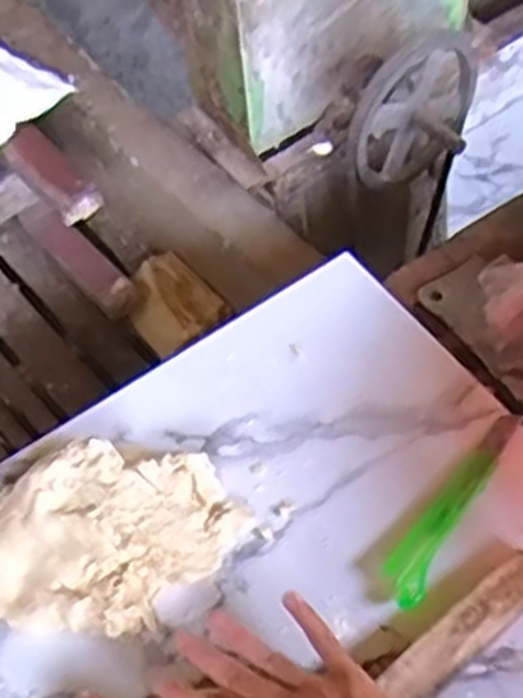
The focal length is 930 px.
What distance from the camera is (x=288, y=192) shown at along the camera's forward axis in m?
1.167

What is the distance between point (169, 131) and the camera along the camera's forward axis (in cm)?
126.5

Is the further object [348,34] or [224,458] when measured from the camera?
[348,34]

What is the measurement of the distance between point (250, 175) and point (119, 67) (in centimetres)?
83.0

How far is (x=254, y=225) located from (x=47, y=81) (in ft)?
1.103

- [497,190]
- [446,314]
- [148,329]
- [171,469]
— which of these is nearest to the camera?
[171,469]

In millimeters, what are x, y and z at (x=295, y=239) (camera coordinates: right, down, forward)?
(43, -133, 1157)

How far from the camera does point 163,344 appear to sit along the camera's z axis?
1265 millimetres

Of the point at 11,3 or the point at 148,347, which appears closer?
the point at 148,347

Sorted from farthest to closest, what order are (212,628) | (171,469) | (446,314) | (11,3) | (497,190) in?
(497,190), (11,3), (446,314), (171,469), (212,628)

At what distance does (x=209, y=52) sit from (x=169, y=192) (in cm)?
17.9

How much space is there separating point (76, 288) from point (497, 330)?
72.0cm

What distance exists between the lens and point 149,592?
65.2 centimetres

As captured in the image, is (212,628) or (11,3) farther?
(11,3)

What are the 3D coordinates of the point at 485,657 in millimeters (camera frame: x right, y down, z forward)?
(156, 215, 621)

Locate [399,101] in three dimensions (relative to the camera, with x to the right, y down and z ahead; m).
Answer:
(0.165, -0.293, 1.130)

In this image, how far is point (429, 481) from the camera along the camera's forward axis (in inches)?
27.38

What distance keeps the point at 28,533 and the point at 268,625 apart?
7.24 inches

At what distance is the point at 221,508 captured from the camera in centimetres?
69.5

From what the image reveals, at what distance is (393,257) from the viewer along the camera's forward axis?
1289 mm

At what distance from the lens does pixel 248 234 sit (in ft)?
3.747

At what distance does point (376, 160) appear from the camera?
1193 millimetres

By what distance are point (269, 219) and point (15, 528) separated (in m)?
0.606
